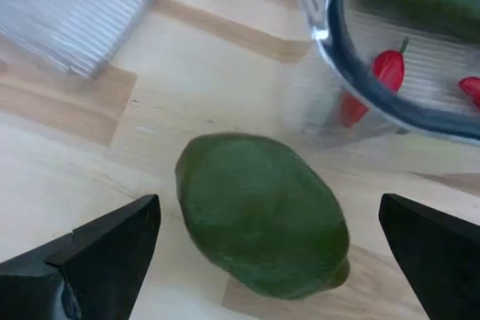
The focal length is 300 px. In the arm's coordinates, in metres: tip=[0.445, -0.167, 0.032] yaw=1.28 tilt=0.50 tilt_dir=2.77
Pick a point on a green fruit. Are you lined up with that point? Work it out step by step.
Green fruit: pixel (262, 215)
Where the gripper would land: (271, 210)
Error right in the image ≈ -0.004 m
Error up in the image ≈ -0.001 m
Image right, in the arm's axes = (cos(yaw), sin(yaw)) = (cos(1.28), sin(1.28)) = (0.287, 0.958)
Image up, in the arm's axes = (-sin(yaw), cos(yaw)) = (-0.958, 0.287)
Move = error right · image right + error up · image up = -0.004 · (0.287, 0.958) + (-0.001) · (-0.958, 0.287) = (0.000, -0.004) m
Target = tip + move = (0.445, -0.167) + (0.000, -0.004) = (0.445, -0.171) m
Distance to move = √(0.000² + (-0.004)²) = 0.004 m
Lined up (within 0.02 m)? 0.004 < 0.02, so yes
